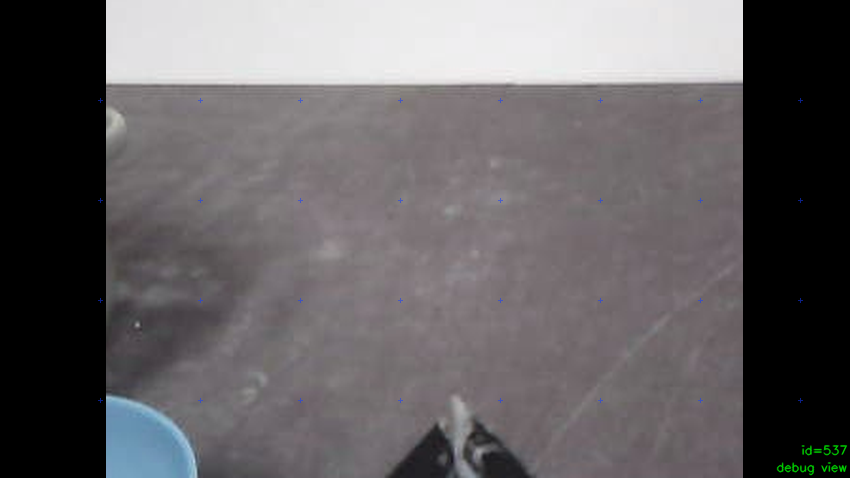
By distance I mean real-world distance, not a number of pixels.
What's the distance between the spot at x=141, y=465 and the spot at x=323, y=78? 56.9cm
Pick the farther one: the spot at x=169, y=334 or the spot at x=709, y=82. the spot at x=709, y=82
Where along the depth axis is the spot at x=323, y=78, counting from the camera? 81.4cm
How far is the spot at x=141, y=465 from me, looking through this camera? 29.2cm
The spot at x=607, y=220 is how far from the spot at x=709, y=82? 29.9cm
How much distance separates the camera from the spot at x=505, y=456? 11.7cm
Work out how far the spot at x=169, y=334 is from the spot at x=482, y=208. 21.2cm
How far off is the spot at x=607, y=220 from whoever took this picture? 52.0cm
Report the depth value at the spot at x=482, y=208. 55.1cm
